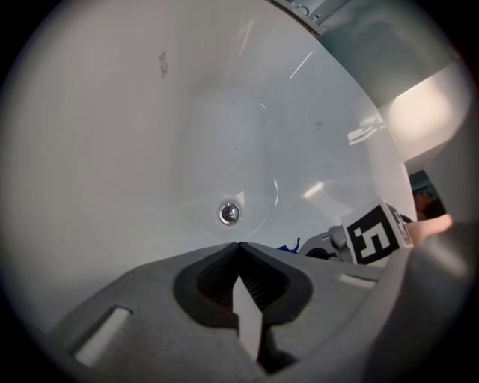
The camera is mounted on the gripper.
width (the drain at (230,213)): 0.07 metres
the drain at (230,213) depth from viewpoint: 0.35 metres
